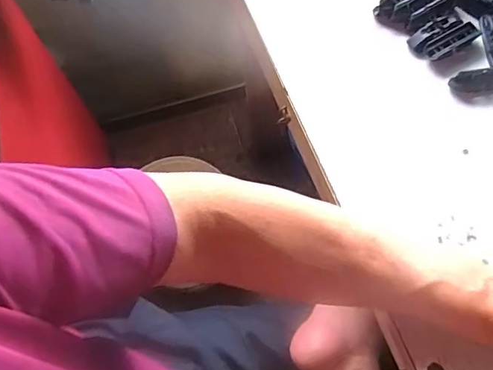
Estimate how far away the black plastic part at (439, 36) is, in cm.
51.8
